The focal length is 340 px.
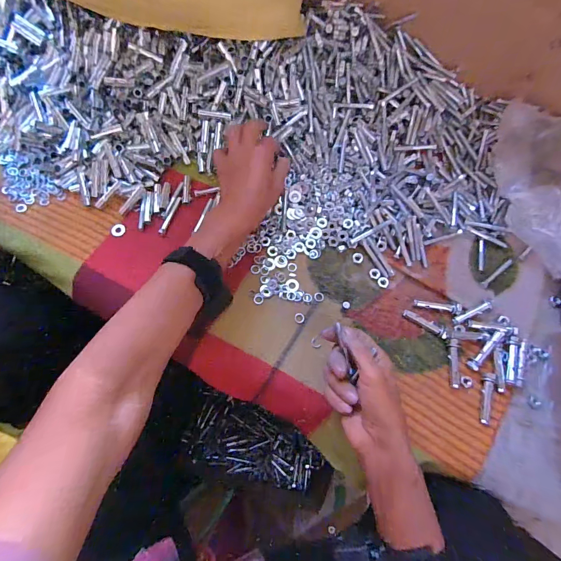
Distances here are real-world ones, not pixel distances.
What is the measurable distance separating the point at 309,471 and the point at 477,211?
52.1 centimetres

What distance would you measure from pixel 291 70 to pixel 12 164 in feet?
1.28

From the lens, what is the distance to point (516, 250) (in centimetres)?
43.9

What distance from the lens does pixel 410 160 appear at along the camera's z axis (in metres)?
0.47

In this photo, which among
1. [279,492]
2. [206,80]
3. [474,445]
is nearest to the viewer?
[474,445]

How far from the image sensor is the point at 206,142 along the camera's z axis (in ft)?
1.47

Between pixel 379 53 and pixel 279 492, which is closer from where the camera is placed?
pixel 379 53

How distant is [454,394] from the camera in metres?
0.39

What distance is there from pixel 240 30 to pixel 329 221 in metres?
0.27

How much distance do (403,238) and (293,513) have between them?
0.52 m

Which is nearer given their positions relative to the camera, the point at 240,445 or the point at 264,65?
the point at 264,65

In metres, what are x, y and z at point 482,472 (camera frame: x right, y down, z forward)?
(0.222, 0.212, 0.373)

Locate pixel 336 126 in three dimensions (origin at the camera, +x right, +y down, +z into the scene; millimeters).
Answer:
(76, -211, 462)

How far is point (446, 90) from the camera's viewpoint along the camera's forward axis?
1.606ft

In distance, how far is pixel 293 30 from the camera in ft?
1.44

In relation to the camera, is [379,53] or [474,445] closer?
[474,445]

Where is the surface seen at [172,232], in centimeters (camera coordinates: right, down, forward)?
(-13.6, -6.1, 42.7)

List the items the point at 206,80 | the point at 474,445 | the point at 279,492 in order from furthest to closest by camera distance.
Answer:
the point at 279,492
the point at 206,80
the point at 474,445

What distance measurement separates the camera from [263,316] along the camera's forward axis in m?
0.41

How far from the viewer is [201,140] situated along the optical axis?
0.45 m

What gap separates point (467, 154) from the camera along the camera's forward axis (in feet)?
1.57

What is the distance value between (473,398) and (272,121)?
419 mm

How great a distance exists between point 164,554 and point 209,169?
47.8 centimetres
